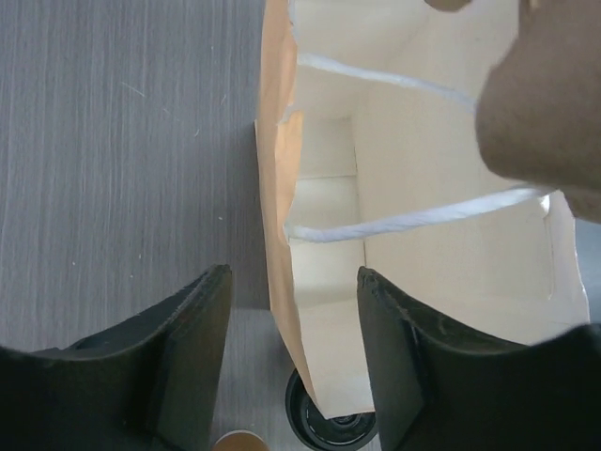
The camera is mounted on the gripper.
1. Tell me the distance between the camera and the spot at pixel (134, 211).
Approximately 15.0 inches.
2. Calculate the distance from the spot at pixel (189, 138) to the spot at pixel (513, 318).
13.5 inches
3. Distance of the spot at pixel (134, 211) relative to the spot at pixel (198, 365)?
Around 12.7 inches, point to point.
